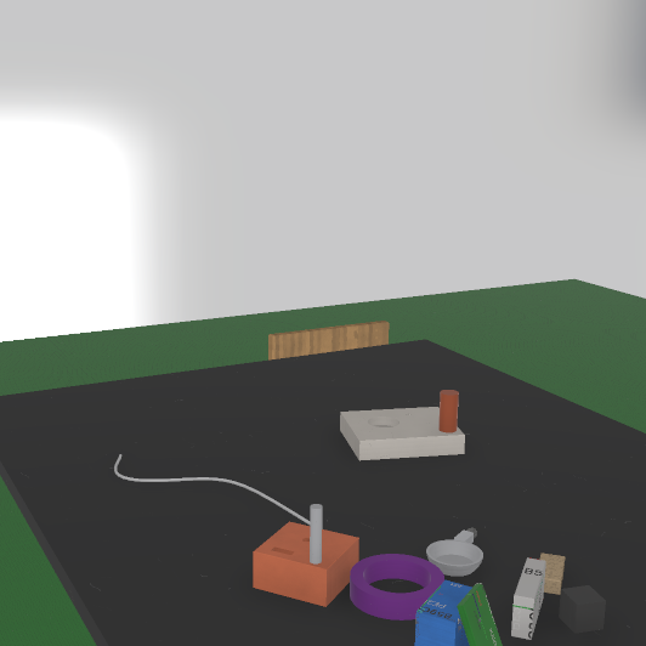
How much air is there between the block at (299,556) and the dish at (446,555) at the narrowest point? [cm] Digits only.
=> 8.3
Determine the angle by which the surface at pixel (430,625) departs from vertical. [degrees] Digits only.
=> 0
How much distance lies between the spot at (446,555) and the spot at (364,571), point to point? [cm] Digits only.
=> 12.9
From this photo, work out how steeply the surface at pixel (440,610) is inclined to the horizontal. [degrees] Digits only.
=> 0
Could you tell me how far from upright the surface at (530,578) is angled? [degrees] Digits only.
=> 90
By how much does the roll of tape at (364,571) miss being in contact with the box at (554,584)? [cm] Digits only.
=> 10.6
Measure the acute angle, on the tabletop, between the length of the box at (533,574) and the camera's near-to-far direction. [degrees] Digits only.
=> 19
